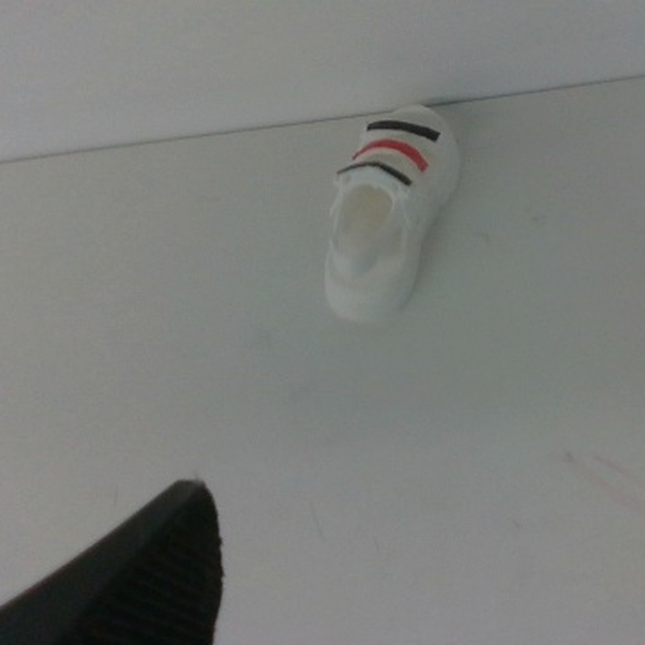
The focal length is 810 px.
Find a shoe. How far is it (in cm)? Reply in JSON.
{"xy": [395, 185], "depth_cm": 40.3}
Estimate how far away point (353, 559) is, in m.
0.378
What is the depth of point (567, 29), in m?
0.439
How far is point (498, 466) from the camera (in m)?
0.386
